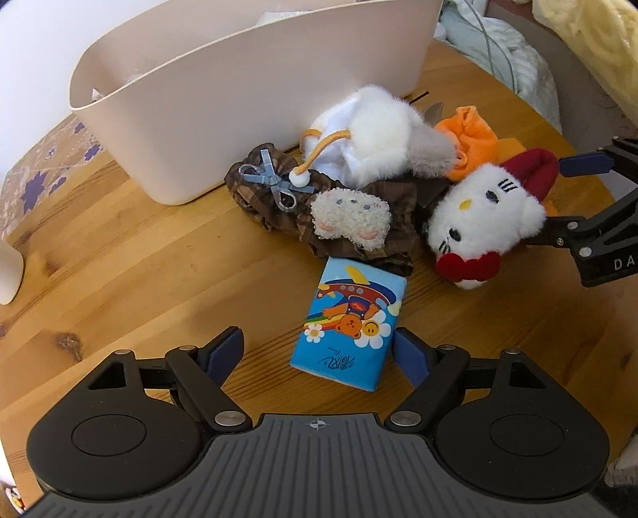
> Depth of the spot at (270, 332) from the viewer? Roughly is fine.
About 173 mm.
> Under 270 mm from the camera, the spot at (416, 234)?
Yes.
> farther from camera: the spot at (166, 253) or the spot at (154, 109)?
The spot at (166, 253).
> Let me know the depth of the spot at (461, 65). Roughly is fine.
About 291 mm.
> Compute the depth of the spot at (130, 325) in camera coordinates. Roughly is fine.
About 179 mm.
> How far into the scene is the spot at (106, 367), counting from the camera? Roughly is fine.
About 74 mm.
